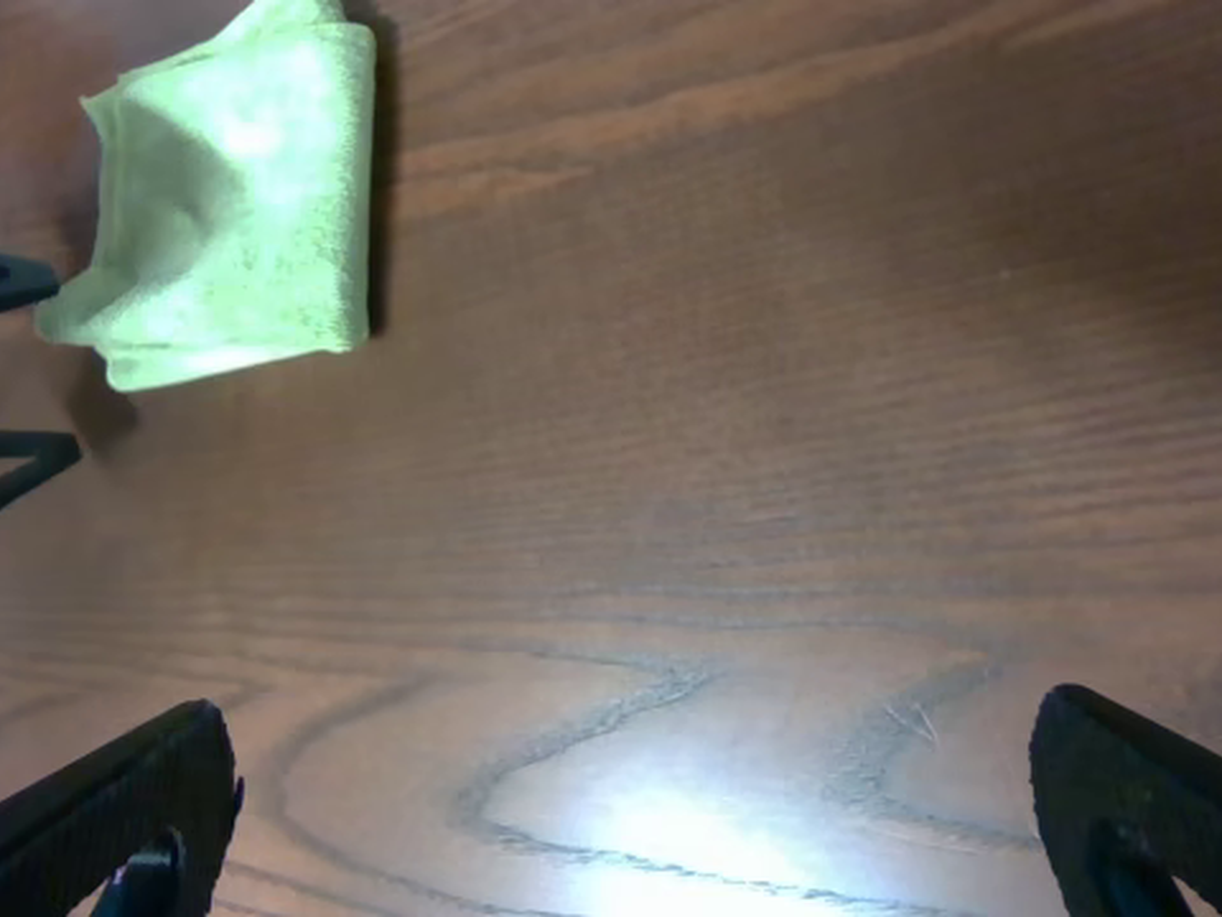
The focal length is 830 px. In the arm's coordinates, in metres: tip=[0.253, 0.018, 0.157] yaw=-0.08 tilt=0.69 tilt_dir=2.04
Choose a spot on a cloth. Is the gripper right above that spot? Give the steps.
Cloth: pixel (222, 284)
Spot straight below the gripper: (840, 646)
Offset right in the image ≈ -0.237 m
Offset up in the image ≈ 0.138 m
Image right, in the arm's axes = (cos(yaw), sin(yaw)) = (cos(-0.08), sin(-0.08)) = (0.997, -0.080)
Image up, in the arm's axes = (-sin(yaw), cos(yaw)) = (0.080, 0.997)
Move = offset right × image right + offset up × image up = -0.237 × (0.997, -0.080) + 0.138 × (0.080, 0.997) = (-0.225, 0.157) m
Goal = tip + move = (0.253, 0.018) + (-0.225, 0.157) = (0.028, 0.175) m
Distance to move = √((-0.225)² + 0.157²) = 0.274 m
Lined up (within 0.02 m)? 0.274 ≥ 0.02, so no
